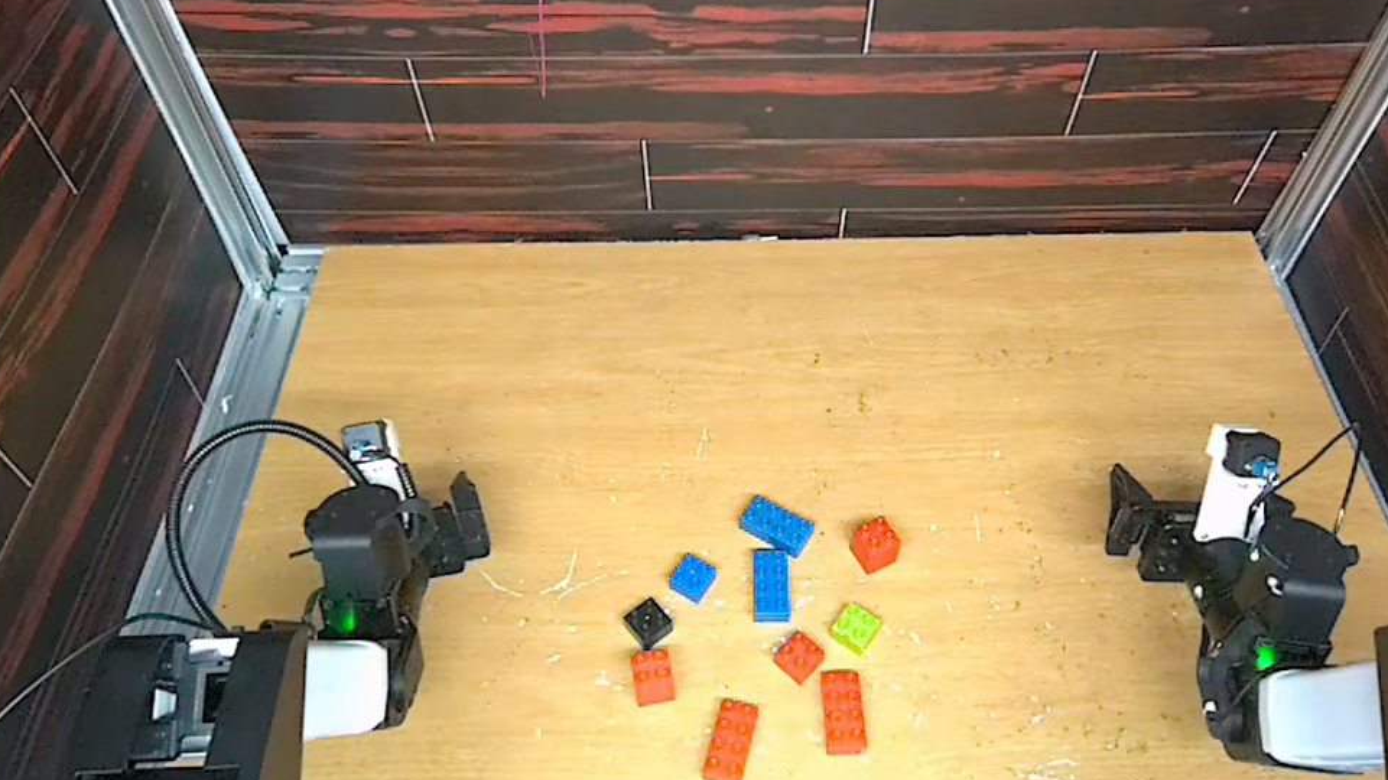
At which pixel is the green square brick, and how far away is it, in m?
(854, 626), 0.926 m
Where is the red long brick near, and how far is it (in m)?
(724, 761), 0.853 m
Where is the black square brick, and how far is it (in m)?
(647, 620), 0.924 m
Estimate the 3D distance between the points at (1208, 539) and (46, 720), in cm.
95.1
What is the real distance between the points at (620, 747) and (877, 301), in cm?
55.5
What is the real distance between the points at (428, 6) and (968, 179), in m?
0.599
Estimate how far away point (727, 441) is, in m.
1.070
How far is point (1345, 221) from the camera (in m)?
1.157
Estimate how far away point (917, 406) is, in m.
1.097
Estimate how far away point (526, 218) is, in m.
1.241
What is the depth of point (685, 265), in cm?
122.9
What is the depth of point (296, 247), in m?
1.269
